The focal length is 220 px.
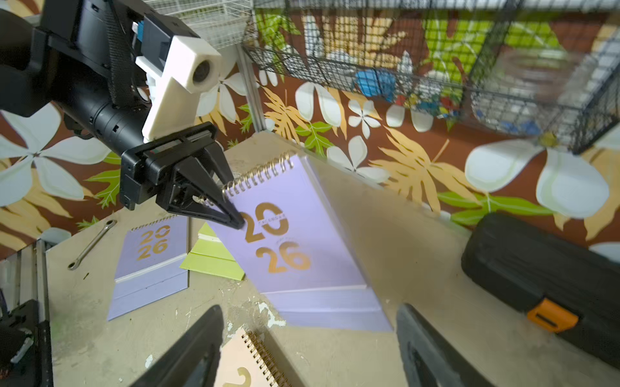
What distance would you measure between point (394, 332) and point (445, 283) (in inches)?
5.42

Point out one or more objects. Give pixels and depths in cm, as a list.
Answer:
- lilac calendar [295, 247]: 24.0 cm

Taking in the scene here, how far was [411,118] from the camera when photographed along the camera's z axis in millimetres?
472

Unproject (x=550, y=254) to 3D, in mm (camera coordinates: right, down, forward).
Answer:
(401, 96, 359)

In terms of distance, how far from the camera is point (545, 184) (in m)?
0.364

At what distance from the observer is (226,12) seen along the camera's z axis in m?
0.565

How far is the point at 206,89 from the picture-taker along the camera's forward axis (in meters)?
0.194

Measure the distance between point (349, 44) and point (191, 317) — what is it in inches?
23.99

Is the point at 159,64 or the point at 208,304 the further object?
the point at 208,304

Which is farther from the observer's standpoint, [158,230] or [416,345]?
[158,230]

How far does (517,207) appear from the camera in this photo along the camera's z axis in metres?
0.411

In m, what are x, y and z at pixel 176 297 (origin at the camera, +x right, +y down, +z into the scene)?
(-0.268, 0.199, 0.440)

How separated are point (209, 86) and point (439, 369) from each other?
22.9 centimetres

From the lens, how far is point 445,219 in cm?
52.5

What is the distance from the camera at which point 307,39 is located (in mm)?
542

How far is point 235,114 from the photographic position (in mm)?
851

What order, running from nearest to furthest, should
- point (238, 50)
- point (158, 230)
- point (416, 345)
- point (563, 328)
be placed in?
point (416, 345)
point (563, 328)
point (158, 230)
point (238, 50)

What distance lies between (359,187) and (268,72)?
482 mm
